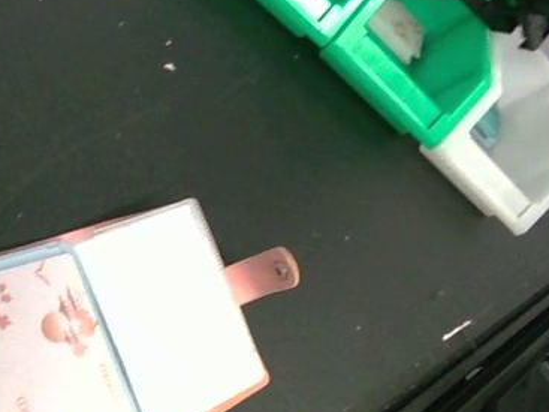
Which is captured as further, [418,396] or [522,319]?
[522,319]

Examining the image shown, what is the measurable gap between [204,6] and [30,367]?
25.9 cm

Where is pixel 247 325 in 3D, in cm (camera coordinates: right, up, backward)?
(-1.4, -6.3, -31.2)

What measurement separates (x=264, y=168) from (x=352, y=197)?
0.079 meters

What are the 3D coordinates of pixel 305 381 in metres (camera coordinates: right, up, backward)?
(0.017, -0.096, -0.325)

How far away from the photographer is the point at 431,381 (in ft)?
1.339

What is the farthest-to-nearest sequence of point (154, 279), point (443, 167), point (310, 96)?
1. point (443, 167)
2. point (310, 96)
3. point (154, 279)

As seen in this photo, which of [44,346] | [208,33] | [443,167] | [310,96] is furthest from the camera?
[443,167]

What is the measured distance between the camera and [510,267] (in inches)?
20.95

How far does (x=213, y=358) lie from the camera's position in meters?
0.272

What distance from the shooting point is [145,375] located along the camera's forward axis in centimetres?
25.2

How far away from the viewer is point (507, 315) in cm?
51.0

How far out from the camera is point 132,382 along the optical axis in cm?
24.7

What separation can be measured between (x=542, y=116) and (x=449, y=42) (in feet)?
0.386

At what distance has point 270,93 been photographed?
39.7 cm

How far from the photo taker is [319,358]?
338 mm

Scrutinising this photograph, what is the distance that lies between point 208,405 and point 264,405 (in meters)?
0.042

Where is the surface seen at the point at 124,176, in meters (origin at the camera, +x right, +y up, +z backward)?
(-0.076, 0.015, -0.295)

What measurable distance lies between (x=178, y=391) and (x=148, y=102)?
156mm

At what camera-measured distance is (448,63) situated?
0.509 meters

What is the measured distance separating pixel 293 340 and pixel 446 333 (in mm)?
151

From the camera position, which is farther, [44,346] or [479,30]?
[479,30]

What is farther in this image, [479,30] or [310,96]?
[479,30]
